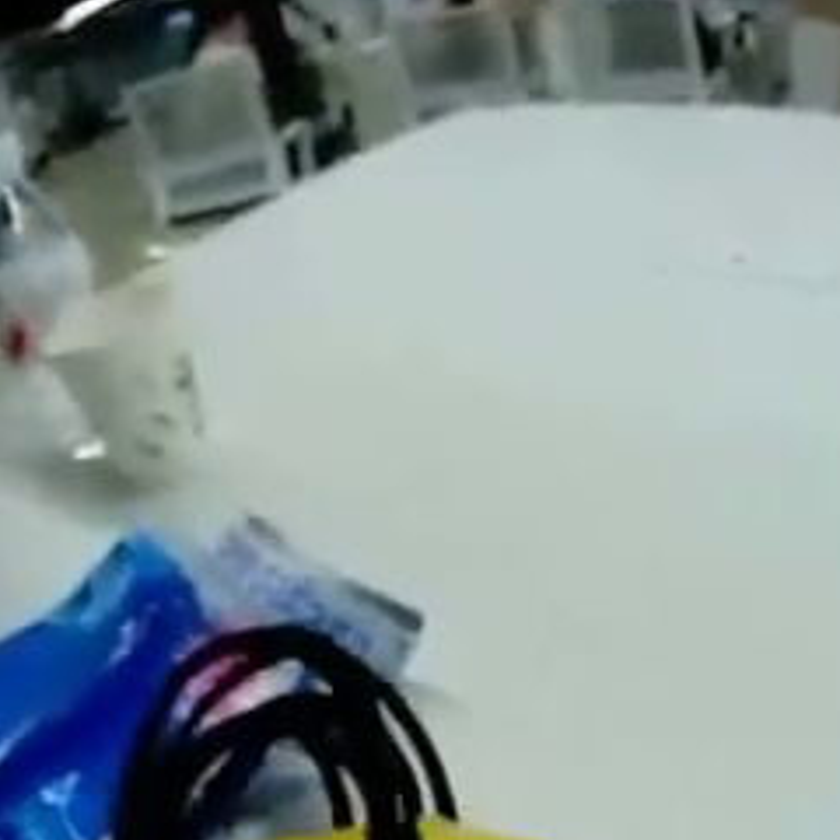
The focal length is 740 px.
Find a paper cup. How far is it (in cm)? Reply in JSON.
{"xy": [117, 355], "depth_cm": 29.6}
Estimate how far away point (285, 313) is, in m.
0.484
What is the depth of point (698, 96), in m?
1.969
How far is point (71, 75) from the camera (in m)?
3.720
